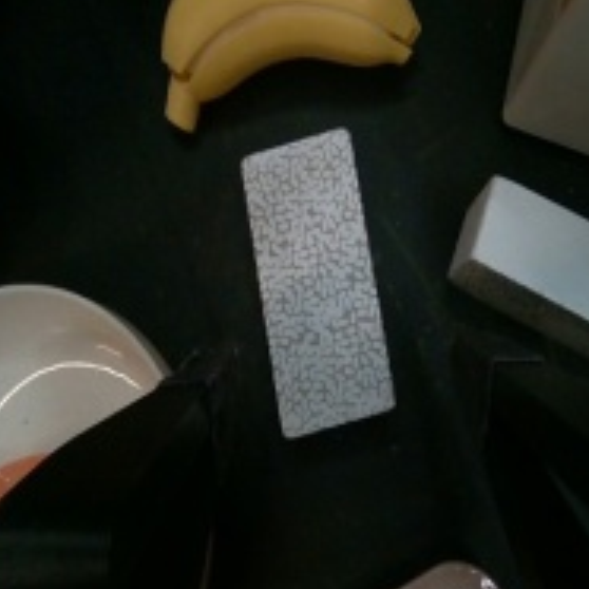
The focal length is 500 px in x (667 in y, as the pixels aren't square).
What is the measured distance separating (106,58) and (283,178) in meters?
0.096

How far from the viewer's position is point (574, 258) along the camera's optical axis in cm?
14.0

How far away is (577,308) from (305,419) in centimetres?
8.5

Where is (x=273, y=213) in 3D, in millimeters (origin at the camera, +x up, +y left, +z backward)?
(20, 7, -165)

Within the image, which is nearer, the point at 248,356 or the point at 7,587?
the point at 7,587

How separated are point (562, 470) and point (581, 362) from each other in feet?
0.293

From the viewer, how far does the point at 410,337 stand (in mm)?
176

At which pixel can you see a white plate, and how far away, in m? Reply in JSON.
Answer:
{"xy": [26, 400], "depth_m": 0.184}

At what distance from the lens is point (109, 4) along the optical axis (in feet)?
0.693

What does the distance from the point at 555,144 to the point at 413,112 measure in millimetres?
53

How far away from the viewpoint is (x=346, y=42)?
0.170m

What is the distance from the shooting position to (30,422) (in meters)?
0.184

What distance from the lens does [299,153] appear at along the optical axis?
0.545ft

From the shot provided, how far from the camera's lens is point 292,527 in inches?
6.84

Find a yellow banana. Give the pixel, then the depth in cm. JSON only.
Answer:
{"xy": [296, 14], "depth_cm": 16.8}

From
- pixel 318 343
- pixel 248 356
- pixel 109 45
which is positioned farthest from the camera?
pixel 109 45

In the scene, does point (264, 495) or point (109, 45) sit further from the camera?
point (109, 45)

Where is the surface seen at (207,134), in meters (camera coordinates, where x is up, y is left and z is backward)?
(0.047, 0.034, -0.197)

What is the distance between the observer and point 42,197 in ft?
0.667
